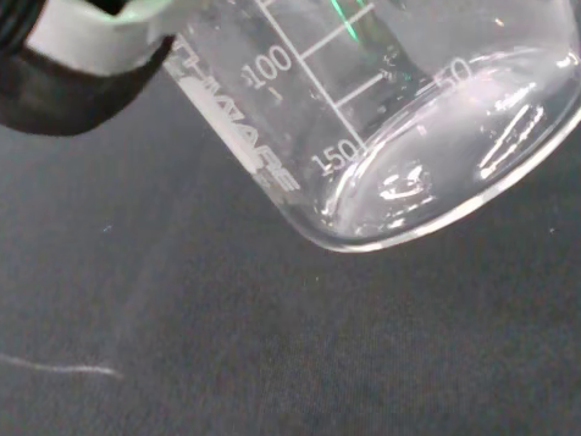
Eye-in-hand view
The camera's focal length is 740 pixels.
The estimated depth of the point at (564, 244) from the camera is 202 millimeters.
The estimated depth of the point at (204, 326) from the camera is 216 millimeters.
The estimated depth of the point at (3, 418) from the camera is 207 millimeters.
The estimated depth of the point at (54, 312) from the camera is 245 millimeters.
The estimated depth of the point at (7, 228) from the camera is 309 millimeters.
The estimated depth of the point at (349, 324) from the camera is 198 millimeters.
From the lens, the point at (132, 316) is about 230 millimeters away.
